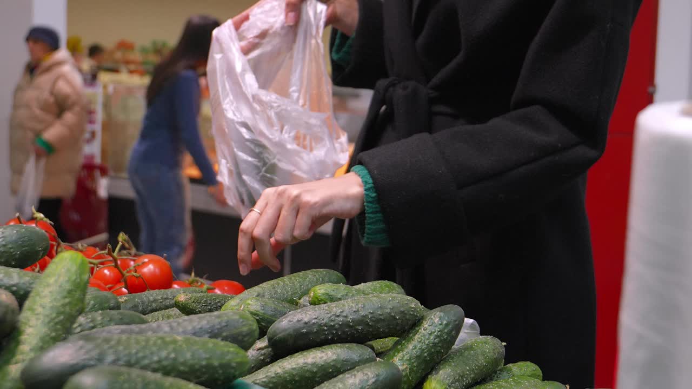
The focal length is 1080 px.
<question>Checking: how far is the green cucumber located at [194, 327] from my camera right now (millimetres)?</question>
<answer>936 mm.</answer>
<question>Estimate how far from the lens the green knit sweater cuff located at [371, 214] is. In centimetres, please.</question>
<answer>107.8 cm.</answer>
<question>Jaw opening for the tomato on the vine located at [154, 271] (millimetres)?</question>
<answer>49 mm.</answer>
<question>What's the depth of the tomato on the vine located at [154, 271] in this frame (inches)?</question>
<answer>47.4 in.</answer>
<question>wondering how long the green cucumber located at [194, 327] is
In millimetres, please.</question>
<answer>154 mm.</answer>
